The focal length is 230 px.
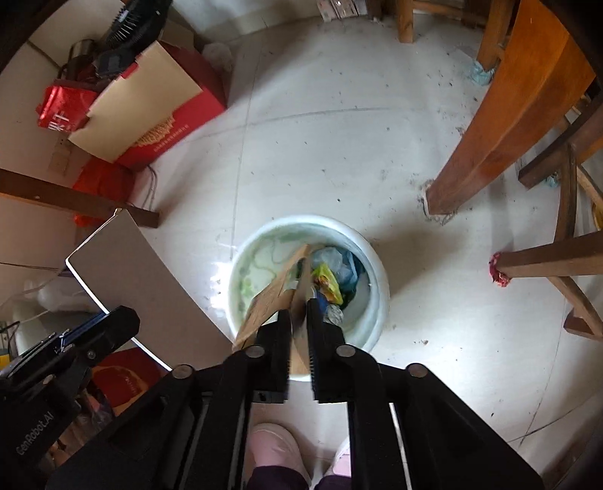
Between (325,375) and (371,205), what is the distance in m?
0.364

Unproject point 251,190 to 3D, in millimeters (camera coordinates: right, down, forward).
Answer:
(-88, -119, 457)

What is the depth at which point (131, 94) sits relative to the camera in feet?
1.013

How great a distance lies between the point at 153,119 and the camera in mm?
412

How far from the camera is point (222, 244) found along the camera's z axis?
467 millimetres

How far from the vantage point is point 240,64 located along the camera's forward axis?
0.507 meters

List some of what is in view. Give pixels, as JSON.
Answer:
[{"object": "bin", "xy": [373, 298]}, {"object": "brown cardboard tag", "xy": [277, 292]}]

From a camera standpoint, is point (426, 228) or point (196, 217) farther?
point (196, 217)

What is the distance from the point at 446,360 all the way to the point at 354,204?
0.343 metres

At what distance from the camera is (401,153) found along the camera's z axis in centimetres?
37.8

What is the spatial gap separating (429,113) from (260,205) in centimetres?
40.8

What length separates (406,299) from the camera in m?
0.361

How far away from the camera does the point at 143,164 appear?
0.551 m

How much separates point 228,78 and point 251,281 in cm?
58.5

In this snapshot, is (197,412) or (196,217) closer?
(197,412)

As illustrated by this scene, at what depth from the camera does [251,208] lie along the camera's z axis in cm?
45.3

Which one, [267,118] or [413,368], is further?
[267,118]

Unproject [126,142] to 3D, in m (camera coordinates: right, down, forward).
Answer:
(-0.431, -0.275, 0.432)
